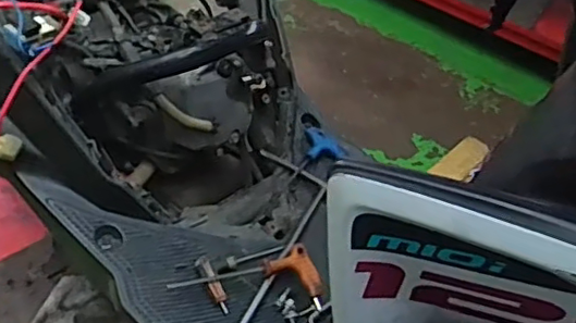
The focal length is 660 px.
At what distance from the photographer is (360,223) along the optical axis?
409 mm

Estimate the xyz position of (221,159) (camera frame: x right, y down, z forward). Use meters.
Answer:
(-0.095, -0.003, 0.948)

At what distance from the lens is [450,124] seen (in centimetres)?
170.1

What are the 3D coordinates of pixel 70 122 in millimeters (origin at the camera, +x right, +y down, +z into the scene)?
(-233, -42, 707)

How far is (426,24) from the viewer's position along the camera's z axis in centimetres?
209.3

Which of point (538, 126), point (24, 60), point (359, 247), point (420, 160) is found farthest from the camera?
point (420, 160)

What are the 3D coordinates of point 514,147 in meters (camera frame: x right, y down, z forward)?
(0.173, -0.011, 0.507)

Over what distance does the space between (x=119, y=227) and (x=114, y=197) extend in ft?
0.123

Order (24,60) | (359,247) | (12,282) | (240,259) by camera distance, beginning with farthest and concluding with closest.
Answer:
1. (12,282)
2. (240,259)
3. (24,60)
4. (359,247)

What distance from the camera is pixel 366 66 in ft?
6.474

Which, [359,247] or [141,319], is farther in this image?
[141,319]

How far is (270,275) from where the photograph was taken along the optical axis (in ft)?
2.480

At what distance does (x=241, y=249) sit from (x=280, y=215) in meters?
0.091

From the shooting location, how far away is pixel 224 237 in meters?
0.790

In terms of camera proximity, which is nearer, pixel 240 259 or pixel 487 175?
pixel 487 175

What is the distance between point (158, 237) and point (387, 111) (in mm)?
1038

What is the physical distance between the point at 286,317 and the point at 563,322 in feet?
1.352

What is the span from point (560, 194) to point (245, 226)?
1.512 ft

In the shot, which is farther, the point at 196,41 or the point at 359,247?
the point at 196,41

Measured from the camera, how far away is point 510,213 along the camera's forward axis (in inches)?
13.50

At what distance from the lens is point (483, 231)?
34.7cm

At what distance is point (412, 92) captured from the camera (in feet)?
5.491

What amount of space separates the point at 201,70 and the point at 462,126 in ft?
3.596
